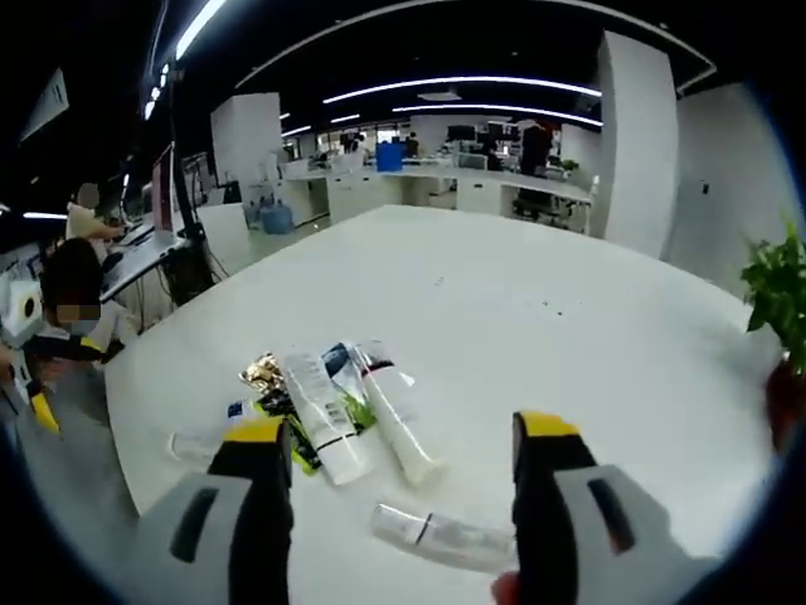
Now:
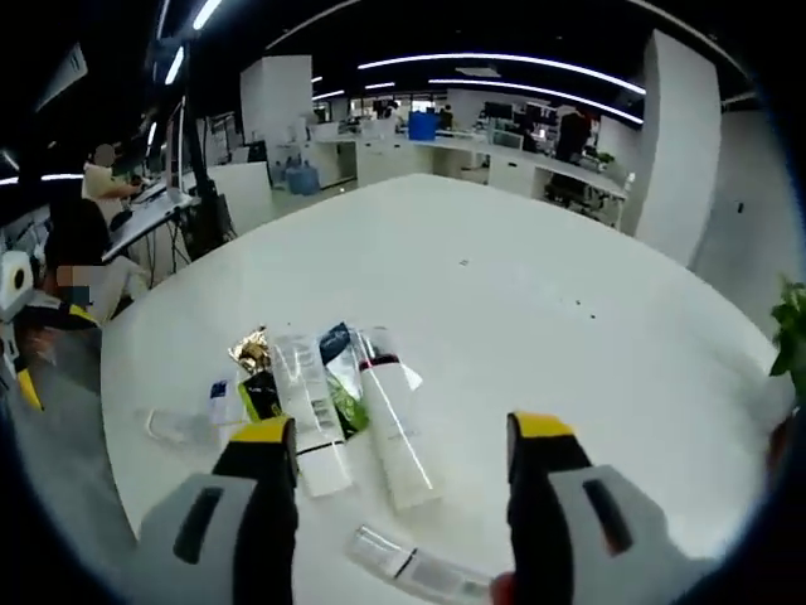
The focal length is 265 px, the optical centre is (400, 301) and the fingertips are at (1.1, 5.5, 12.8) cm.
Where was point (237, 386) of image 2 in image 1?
[252, 404]
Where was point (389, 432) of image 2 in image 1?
[394, 419]
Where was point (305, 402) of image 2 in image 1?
[318, 407]
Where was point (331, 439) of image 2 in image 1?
[342, 433]
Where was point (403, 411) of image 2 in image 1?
[400, 402]
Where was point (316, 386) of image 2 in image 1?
[326, 393]
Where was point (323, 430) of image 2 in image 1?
[335, 427]
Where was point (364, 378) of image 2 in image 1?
[366, 383]
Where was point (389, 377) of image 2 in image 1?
[386, 379]
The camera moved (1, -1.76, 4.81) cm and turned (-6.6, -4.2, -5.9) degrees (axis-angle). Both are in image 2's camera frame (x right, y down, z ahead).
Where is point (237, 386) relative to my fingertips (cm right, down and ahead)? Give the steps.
Match in image 1: (252, 404)
Lens distortion: too large to triangulate
Estimated depth ≈ 23.2 cm
Right of the camera ≈ -17.4 cm
Down from the camera ≈ 9.1 cm
Offset = (right, down, depth) - fingertips = (-17.4, 9.1, 23.2) - (1.1, 5.5, 12.8) = (-18.5, 3.6, 10.4) cm
Between the fingers? no
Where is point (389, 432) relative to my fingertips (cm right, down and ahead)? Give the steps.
Match in image 1: (394, 419)
Lens distortion: small
Without the rotation = (394, 419) rotated by (6.6, 4.2, 5.9) degrees = (403, 384)
Parallax in y = 384 - 432 = -48 px
Pixels from centre = 384 - 301 = 83 px
Depth = (focal length * move down - pixels from centre * move ahead) / parallax = (265 * (-1.76) - 83 * 4.81) / (-48) = (-466.4 - 399.23) / (-48) = -865.63 / (-48) = 18.0 cm
Right of the camera ≈ -0.8 cm
Down from the camera ≈ 9.9 cm
Offset = (right, down, depth) - fingertips = (-0.8, 9.9, 18.0) - (1.1, 5.5, 12.8) = (-1.9, 4.4, 5.2) cm
Between the fingers? no
